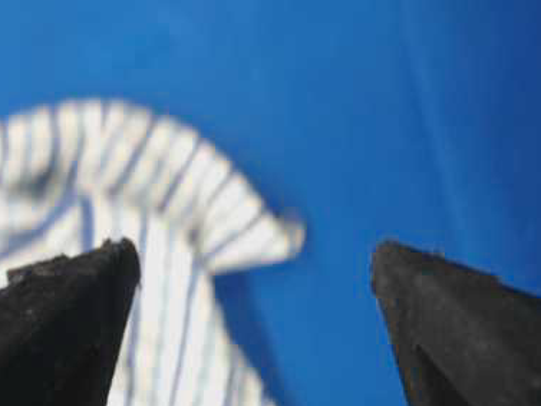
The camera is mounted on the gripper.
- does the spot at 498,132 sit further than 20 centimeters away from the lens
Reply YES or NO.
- YES.
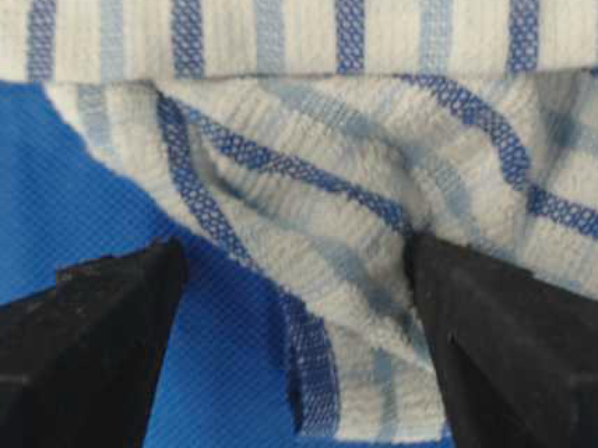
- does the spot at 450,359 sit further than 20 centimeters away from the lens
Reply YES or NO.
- NO.
